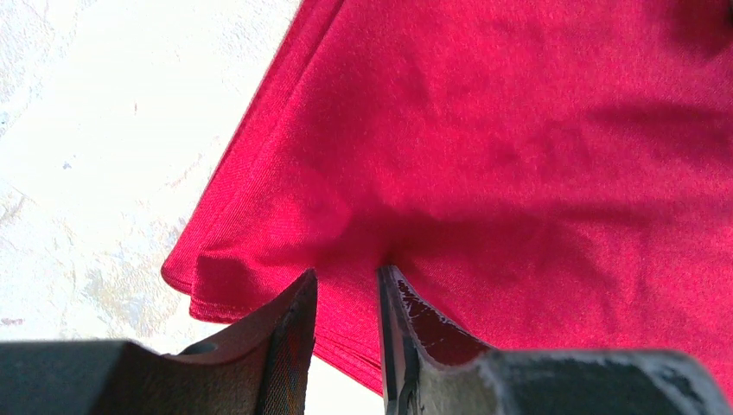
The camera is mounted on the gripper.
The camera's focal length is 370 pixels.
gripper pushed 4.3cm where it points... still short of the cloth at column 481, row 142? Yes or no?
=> no
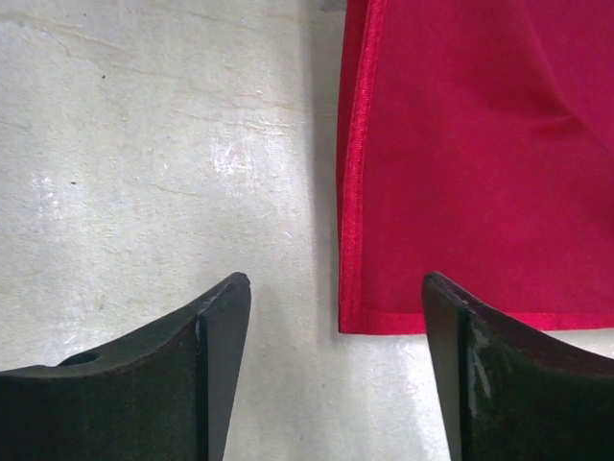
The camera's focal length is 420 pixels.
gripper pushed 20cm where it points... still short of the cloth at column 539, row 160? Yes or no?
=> no
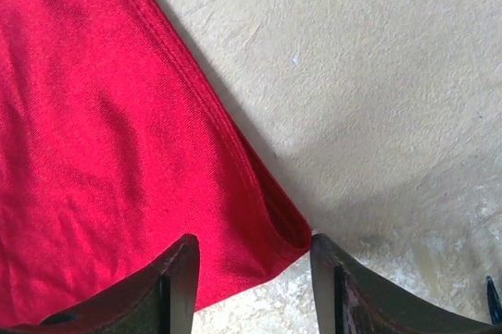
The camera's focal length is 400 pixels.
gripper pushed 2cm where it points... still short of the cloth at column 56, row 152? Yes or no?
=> yes
